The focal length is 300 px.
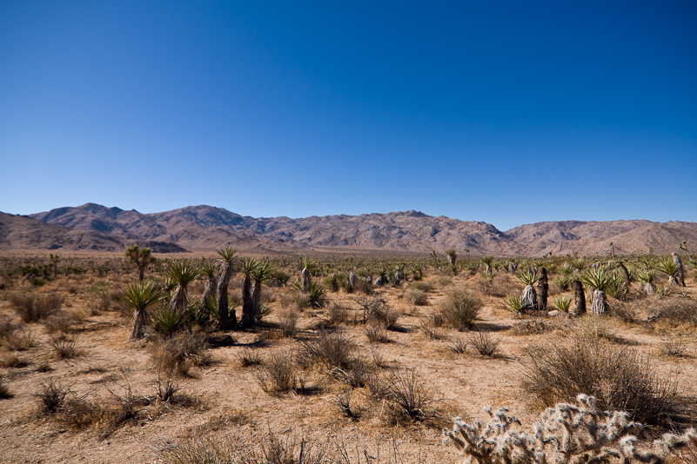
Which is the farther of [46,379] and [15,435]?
[46,379]

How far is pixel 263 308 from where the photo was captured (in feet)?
37.9

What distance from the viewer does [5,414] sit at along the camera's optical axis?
16.0 ft

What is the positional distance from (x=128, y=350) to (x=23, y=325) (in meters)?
5.94

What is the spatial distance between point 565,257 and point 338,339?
115 ft

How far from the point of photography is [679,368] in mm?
6031

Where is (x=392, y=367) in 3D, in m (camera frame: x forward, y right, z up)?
(6.78, 1.01, -3.10)

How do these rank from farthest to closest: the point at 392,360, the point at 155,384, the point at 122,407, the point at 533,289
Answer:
1. the point at 533,289
2. the point at 392,360
3. the point at 155,384
4. the point at 122,407

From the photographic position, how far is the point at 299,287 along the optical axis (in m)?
17.1

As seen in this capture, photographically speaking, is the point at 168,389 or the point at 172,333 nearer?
the point at 168,389

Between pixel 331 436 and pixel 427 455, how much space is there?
1.33 m

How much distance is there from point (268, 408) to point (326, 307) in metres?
8.65

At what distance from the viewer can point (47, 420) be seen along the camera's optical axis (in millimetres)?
4656

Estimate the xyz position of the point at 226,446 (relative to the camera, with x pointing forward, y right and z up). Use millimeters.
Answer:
(3521, -1439, -2534)

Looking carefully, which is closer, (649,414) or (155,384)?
(649,414)

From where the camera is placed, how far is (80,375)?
6.36 m

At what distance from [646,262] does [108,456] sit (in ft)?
97.5

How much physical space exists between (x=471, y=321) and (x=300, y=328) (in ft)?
19.9

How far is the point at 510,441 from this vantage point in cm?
241

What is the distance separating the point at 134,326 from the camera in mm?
8961

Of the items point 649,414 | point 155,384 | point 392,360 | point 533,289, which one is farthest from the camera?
point 533,289

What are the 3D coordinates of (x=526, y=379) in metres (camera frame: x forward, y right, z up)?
(5.77, 3.43, -2.85)

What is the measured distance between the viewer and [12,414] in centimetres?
486
